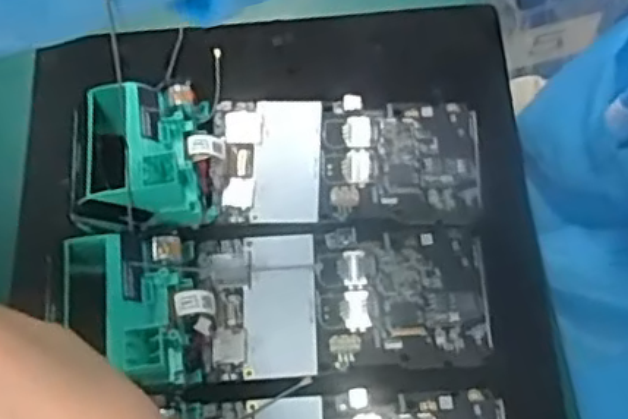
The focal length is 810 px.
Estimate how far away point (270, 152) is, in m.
0.37
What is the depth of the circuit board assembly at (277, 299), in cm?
35.7
